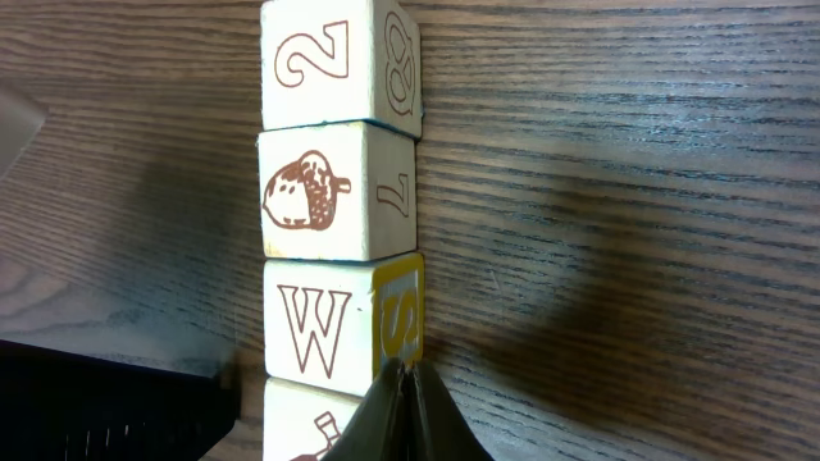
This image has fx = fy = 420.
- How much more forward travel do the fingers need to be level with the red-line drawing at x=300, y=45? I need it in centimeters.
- 2.9 centimeters
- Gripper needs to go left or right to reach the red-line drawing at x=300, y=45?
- Left
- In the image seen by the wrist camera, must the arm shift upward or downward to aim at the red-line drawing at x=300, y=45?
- Up
